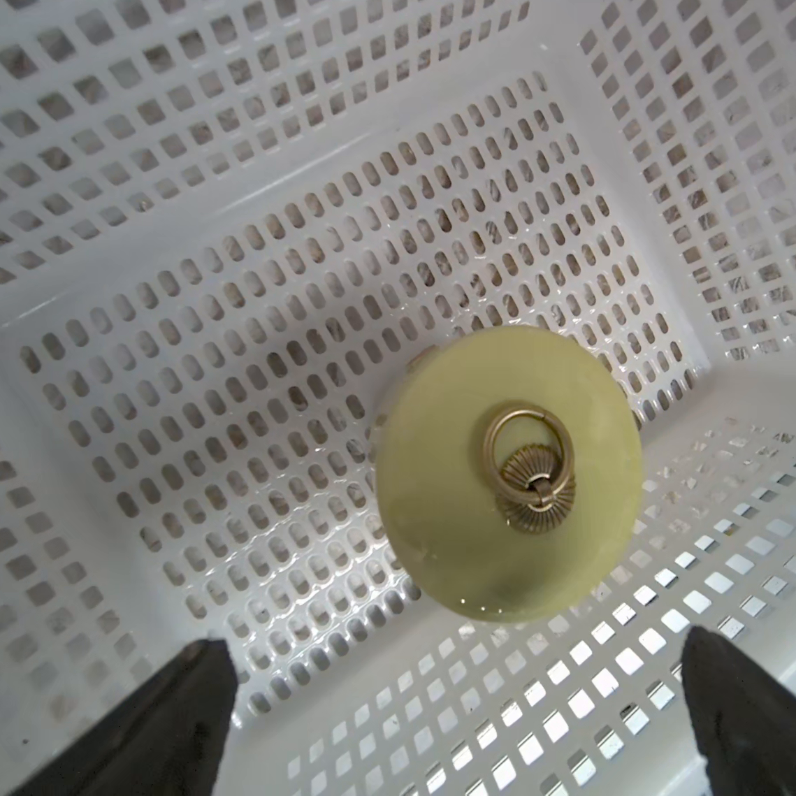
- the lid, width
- Roughly 7.7 cm.
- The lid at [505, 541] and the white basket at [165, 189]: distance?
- Roughly 16.3 cm.
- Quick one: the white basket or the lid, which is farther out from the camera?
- The white basket.
